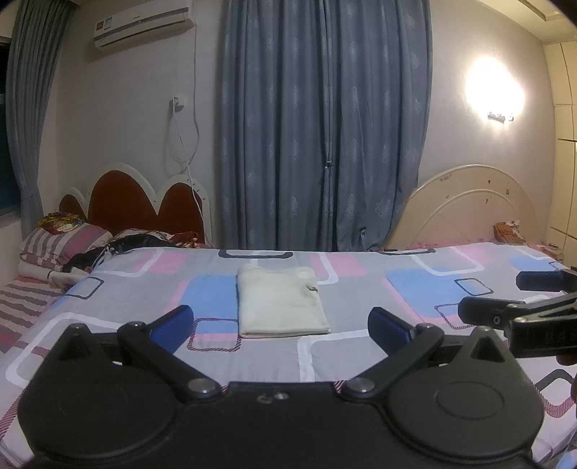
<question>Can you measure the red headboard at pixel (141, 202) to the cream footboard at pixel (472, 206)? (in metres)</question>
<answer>~2.43 m.</answer>
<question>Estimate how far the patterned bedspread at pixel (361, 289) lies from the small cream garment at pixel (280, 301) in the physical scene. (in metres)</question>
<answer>~0.22 m.</answer>
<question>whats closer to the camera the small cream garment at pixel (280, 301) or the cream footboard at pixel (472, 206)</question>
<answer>The small cream garment.</answer>
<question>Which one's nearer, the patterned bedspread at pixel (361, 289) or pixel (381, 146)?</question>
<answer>The patterned bedspread at pixel (361, 289).</answer>
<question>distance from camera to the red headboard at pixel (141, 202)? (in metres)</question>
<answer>~1.63 m.</answer>
